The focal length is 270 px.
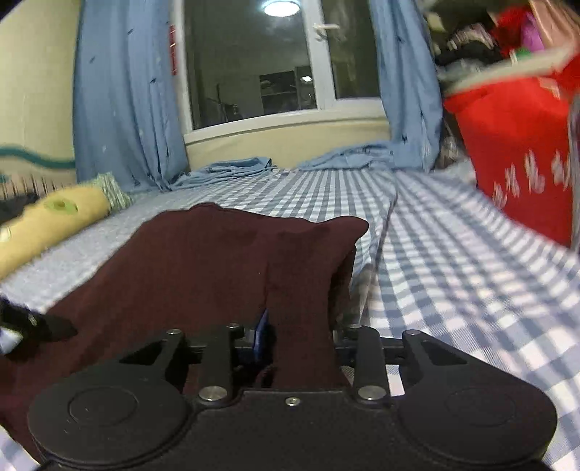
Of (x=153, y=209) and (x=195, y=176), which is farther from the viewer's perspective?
(x=195, y=176)

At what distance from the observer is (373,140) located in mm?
1249

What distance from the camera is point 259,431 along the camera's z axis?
0.044 m

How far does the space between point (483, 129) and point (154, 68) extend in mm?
1504

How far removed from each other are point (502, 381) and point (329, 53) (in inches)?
62.27

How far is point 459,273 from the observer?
0.259 metres

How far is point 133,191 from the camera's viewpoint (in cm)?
148.2

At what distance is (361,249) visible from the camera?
0.345 m

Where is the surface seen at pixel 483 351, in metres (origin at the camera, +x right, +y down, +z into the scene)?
(0.129, 0.070, 0.144)

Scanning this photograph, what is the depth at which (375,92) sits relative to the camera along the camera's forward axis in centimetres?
122.8

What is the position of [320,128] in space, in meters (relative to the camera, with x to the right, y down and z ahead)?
(0.132, -0.625, 1.290)

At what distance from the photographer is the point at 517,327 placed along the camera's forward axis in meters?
0.160

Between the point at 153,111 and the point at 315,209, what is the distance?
1.184 metres

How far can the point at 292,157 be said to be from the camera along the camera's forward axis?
4.502 feet

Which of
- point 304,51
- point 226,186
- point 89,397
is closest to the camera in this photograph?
point 89,397

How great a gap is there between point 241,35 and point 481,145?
4.988 ft

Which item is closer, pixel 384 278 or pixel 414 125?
pixel 384 278
